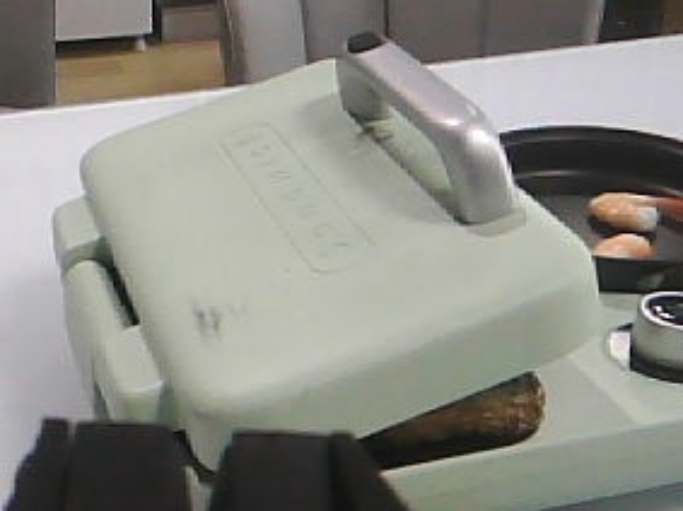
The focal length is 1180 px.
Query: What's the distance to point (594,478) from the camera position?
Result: Point (594,478) sits about 48.3 cm away.
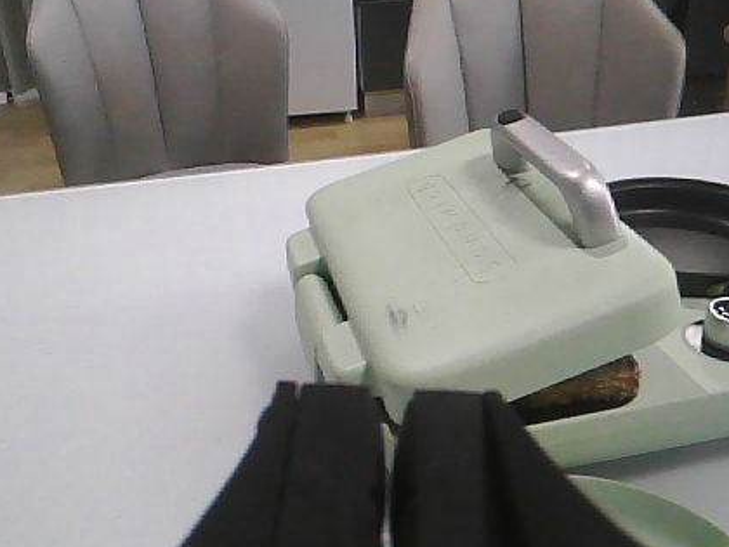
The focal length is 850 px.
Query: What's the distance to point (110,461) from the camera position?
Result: Point (110,461) sits about 52.2 cm away.
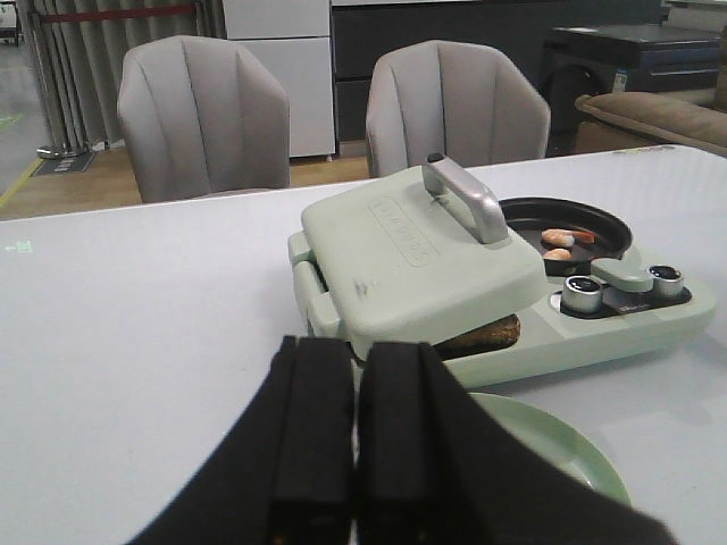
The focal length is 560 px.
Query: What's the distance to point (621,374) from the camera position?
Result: Point (621,374) sits about 50.5 cm away.
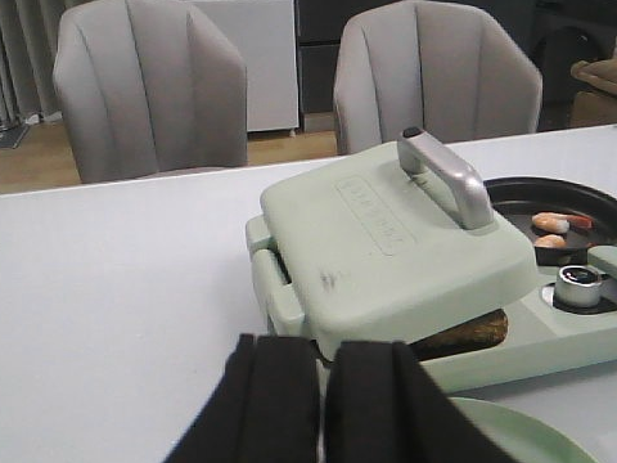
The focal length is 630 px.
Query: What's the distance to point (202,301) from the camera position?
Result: Point (202,301) sits about 62.8 cm away.
